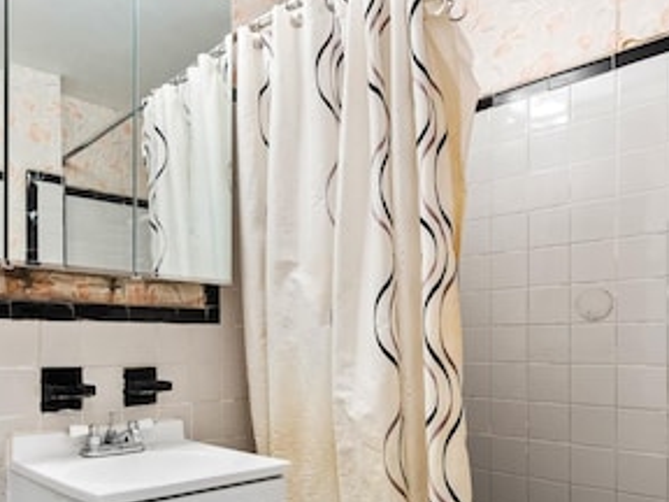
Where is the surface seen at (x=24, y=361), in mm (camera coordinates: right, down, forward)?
(-660, 232, 1108)

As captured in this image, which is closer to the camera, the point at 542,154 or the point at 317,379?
the point at 317,379

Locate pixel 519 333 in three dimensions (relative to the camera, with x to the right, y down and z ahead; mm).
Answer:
(544, 278, 1979)

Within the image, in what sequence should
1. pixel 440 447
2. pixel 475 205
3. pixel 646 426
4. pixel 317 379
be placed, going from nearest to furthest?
pixel 440 447 → pixel 317 379 → pixel 646 426 → pixel 475 205

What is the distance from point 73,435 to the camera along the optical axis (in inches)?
44.8

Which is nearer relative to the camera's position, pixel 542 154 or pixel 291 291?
pixel 291 291

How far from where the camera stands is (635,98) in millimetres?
1869

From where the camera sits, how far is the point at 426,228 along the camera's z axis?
47.9 inches

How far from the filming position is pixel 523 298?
1.98 meters

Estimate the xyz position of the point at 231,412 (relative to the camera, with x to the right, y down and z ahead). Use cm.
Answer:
(-29, 45, 155)

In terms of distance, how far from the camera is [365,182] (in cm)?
136

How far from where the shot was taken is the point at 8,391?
107cm

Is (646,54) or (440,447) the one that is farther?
(646,54)

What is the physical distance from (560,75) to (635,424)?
1020mm

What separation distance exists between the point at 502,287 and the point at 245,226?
35.9 inches

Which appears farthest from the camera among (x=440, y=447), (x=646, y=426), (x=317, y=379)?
(x=646, y=426)

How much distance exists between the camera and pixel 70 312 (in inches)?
47.8

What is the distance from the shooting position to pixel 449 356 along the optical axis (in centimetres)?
120

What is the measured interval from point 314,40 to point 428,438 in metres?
0.94

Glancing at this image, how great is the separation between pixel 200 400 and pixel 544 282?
110 centimetres

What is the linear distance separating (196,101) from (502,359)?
48.8 inches

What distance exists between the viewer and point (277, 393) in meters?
1.42

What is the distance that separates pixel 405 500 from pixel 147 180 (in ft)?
3.17
